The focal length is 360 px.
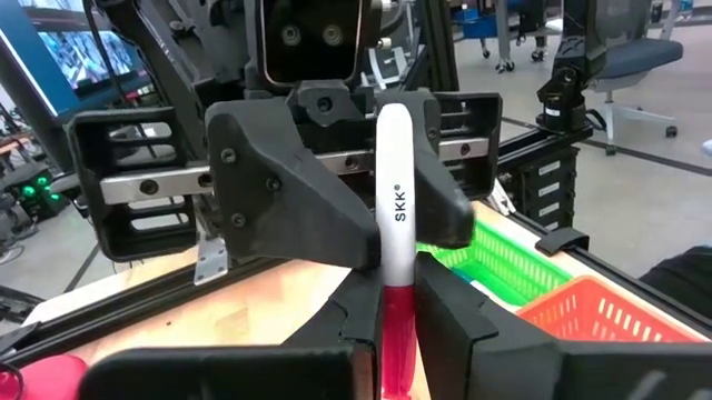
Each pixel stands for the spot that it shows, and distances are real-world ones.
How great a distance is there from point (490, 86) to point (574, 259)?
3.811 metres

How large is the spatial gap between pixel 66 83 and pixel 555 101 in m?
1.000

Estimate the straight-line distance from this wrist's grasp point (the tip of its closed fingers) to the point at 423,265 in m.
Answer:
0.016

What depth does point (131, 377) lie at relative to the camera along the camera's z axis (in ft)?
0.119

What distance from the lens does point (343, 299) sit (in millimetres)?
75

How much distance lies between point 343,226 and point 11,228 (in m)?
4.888

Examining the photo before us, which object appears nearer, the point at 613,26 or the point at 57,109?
the point at 57,109

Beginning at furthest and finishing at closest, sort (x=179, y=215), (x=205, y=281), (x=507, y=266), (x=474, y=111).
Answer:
1. (x=205, y=281)
2. (x=507, y=266)
3. (x=474, y=111)
4. (x=179, y=215)

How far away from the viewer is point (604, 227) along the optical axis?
1.590m

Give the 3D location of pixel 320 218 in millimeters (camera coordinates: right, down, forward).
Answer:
(-11, 4, 104)

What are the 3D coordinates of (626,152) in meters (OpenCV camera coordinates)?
(1.560, -0.297, 2.075)

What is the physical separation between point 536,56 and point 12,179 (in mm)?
5792

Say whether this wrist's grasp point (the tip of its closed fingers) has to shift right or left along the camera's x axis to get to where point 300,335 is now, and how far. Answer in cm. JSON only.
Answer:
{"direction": "left", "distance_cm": 2.0}

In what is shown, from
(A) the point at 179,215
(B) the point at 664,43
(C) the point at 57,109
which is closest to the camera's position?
(A) the point at 179,215

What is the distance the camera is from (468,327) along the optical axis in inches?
2.50

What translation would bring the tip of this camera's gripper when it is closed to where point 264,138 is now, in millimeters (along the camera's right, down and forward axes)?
(-42, -41, 14)

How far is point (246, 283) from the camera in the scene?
52.5 cm

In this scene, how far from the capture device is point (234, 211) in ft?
0.436

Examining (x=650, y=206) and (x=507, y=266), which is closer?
(x=507, y=266)

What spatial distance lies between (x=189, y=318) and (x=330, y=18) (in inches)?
18.22

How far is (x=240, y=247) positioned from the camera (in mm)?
139

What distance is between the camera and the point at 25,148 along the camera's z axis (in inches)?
161.03

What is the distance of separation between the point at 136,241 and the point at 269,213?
62 millimetres

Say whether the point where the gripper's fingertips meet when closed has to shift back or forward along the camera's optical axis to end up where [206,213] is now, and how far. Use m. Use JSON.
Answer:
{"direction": "forward", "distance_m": 0.054}

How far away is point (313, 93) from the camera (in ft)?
0.526

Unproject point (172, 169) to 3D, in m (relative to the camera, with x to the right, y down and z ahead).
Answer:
(-0.075, -0.014, 0.145)

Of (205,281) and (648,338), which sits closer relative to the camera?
(648,338)
